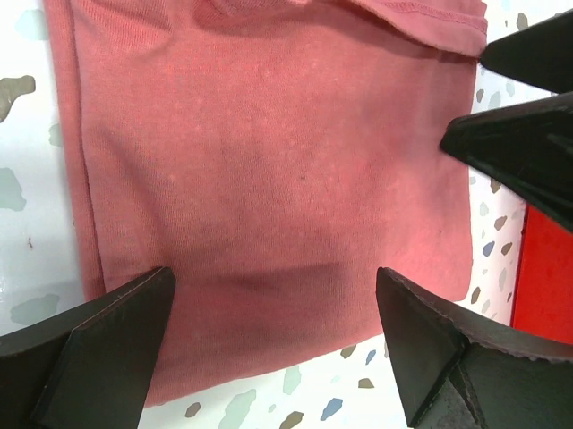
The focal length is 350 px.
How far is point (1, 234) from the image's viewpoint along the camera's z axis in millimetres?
120

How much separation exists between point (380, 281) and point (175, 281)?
0.09 m

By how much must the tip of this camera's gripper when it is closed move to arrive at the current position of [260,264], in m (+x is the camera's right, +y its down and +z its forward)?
(-0.007, -0.002, 0.017)

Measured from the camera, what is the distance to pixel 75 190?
127mm

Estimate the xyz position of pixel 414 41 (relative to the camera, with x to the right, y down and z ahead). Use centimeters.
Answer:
(6.8, -9.8, 19.2)

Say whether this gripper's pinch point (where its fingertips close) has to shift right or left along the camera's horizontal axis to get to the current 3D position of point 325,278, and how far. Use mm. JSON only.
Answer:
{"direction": "right", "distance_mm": 25}

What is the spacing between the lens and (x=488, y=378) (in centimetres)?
6.6

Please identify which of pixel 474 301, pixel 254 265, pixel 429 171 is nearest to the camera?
pixel 254 265

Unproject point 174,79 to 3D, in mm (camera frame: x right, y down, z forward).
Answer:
(-46, -54, 134)

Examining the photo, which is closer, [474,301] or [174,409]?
[174,409]

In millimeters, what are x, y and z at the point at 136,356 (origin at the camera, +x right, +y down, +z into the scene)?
(-51, 45, 112)

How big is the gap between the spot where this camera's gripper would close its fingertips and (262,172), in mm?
46

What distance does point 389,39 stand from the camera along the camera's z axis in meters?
0.18

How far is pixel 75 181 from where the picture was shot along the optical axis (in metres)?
0.13

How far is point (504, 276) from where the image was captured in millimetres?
325

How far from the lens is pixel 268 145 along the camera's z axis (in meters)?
0.16

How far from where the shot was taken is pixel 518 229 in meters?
0.33

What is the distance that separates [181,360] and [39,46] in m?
0.13

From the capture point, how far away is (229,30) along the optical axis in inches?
5.57

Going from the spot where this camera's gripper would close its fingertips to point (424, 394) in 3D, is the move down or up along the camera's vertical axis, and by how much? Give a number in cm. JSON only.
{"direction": "down", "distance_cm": 2.5}

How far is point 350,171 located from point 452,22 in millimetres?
103

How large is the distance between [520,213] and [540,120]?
0.812ft

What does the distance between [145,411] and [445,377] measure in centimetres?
13.8

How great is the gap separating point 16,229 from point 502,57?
0.24 meters

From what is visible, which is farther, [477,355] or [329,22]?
[329,22]

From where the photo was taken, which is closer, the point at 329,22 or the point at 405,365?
the point at 405,365

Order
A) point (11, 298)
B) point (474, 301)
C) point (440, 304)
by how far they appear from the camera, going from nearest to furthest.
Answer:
1. point (440, 304)
2. point (11, 298)
3. point (474, 301)
